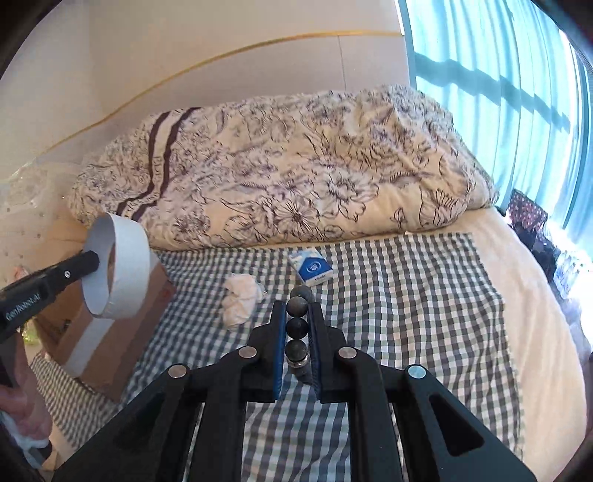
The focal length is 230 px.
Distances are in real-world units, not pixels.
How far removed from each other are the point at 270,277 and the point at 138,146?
81.3 centimetres

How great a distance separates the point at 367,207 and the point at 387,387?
0.375 m

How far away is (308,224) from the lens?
1.419 feet

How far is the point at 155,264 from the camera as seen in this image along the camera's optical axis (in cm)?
36.4

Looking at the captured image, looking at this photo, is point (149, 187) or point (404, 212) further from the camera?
point (149, 187)

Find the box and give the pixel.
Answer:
[111,334]

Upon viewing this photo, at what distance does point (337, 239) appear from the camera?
44.0 cm

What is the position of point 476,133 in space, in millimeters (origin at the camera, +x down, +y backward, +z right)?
(-682, -902, 1059)

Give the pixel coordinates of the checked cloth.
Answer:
(408,315)

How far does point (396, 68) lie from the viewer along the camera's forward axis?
77.0cm

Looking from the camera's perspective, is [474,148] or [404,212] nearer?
[404,212]

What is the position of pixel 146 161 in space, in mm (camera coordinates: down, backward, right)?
(-344, -707, -582)

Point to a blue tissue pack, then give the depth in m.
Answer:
(310, 267), 0.376 m

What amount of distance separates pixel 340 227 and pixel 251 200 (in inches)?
7.59

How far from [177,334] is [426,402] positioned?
38.9cm

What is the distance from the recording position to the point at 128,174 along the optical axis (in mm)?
722

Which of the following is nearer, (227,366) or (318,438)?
(227,366)

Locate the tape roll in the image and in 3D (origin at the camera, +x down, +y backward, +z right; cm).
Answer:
(122, 267), at (1.1, -11.4, -10.9)

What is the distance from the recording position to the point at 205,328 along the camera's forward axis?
1.112 ft

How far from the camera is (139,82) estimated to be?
3.015 ft

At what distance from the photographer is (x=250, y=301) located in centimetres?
34.1

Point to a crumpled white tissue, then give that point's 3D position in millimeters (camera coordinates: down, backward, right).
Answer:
[241,297], at (74, -344, -85)

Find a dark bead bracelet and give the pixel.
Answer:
(297,328)
